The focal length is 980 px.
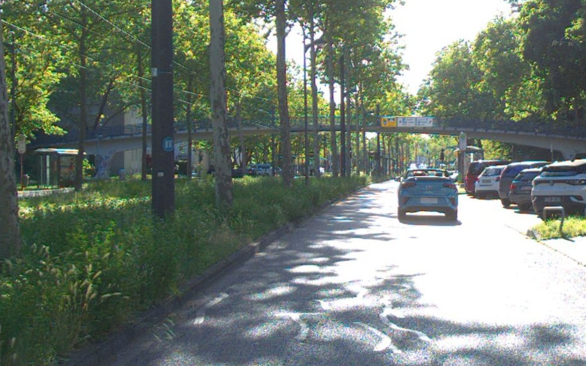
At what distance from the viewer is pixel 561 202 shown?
24.9 metres

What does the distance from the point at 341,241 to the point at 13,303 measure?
13.4m

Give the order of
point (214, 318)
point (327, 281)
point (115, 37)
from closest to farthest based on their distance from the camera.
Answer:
1. point (214, 318)
2. point (327, 281)
3. point (115, 37)

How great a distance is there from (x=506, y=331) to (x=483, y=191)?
39.2 metres

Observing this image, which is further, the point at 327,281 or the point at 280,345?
the point at 327,281

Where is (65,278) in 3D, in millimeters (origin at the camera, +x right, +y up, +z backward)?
(-1793, -721, -8043)

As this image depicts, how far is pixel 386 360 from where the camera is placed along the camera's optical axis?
25.7 ft

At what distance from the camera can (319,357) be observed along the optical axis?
25.8ft

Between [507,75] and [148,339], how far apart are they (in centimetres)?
5618

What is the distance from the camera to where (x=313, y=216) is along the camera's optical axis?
29.3m

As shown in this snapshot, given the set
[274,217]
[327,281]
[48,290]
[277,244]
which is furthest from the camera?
[274,217]

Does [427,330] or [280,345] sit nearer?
[280,345]

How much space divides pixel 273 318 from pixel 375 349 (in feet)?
6.61

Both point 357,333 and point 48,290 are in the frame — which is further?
point 357,333

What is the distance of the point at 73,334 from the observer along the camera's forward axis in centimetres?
743

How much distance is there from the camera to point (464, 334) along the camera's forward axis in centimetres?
889

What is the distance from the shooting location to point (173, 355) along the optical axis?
8074 mm

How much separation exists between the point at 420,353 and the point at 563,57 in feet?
130

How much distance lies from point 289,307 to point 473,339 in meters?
2.63

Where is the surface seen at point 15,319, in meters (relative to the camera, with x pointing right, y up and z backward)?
(-1.76, -0.83, -6.51)

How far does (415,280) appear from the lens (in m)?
13.1

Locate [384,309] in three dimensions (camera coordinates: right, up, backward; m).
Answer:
(0.99, -1.29, -10.46)

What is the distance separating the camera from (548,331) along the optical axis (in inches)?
359
